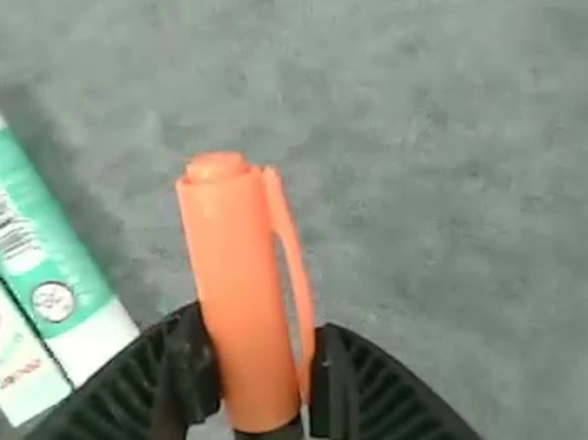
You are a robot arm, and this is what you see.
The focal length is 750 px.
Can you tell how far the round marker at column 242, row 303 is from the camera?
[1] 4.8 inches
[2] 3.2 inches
1
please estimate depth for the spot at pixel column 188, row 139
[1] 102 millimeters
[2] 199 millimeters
2
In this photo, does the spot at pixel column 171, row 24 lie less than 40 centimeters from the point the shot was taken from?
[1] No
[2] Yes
2
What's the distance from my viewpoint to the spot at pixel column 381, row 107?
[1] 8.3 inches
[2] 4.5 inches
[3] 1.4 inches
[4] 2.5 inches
1
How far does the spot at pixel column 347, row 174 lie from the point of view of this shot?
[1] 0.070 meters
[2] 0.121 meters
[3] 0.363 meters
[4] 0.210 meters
4
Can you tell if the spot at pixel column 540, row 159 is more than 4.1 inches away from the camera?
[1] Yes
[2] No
1
